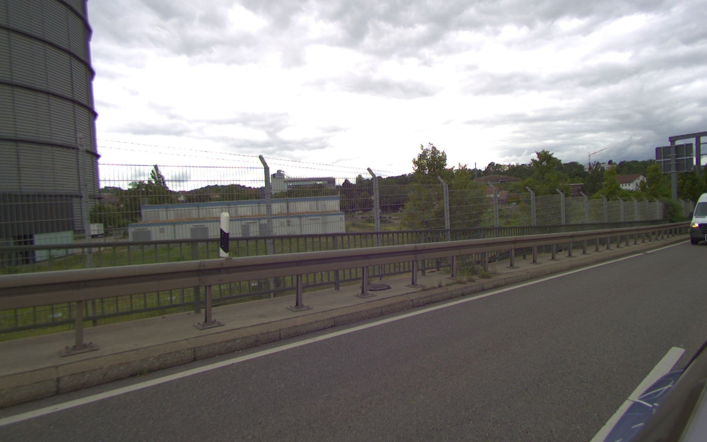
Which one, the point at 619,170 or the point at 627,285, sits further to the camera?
the point at 619,170

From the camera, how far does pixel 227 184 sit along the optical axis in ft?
18.8

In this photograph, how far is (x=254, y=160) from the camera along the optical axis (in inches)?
239

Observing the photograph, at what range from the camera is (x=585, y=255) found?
1222 centimetres

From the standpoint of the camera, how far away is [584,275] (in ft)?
30.5

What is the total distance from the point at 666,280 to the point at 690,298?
2114 mm

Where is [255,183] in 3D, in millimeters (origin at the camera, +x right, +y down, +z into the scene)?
(-1579, -575, 5972)

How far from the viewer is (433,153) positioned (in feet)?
40.1

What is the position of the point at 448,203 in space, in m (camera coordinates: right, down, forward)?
(2.88, -0.52, 11.37)

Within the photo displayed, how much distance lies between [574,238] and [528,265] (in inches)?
138

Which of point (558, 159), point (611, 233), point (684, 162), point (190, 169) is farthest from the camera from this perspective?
point (684, 162)

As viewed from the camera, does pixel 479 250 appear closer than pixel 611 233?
Yes

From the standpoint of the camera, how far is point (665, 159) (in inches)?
1170

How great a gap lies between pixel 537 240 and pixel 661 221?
17933 millimetres

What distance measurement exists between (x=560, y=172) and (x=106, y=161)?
18303mm

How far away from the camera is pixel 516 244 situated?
31.8 feet

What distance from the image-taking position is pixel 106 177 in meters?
4.63

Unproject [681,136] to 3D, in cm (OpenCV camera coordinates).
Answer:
(2487, -617, 2863)

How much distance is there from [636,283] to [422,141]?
22.3 feet

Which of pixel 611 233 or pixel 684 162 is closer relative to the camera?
pixel 611 233

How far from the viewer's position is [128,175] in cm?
479

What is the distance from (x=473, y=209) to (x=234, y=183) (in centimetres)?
793

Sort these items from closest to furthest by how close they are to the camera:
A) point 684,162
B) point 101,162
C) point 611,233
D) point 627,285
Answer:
point 101,162 → point 627,285 → point 611,233 → point 684,162
